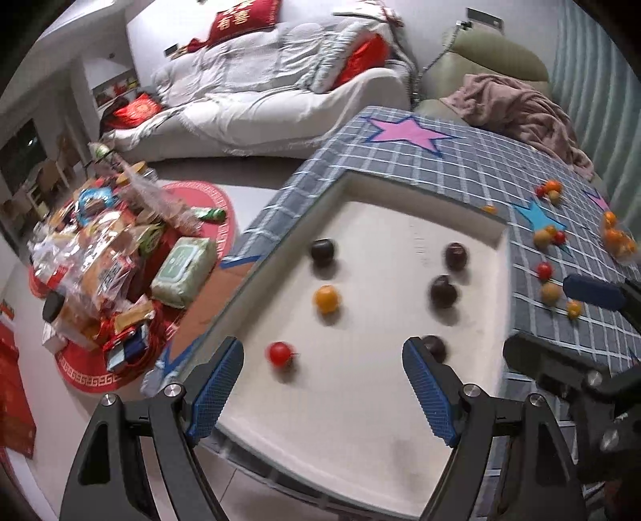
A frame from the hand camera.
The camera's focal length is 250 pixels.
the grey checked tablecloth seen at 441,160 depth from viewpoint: 36 cm
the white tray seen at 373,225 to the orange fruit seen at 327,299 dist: 12 cm
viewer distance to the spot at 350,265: 23 cm
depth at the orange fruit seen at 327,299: 19 cm
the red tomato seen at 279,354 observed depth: 17 cm
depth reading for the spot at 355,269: 23 cm
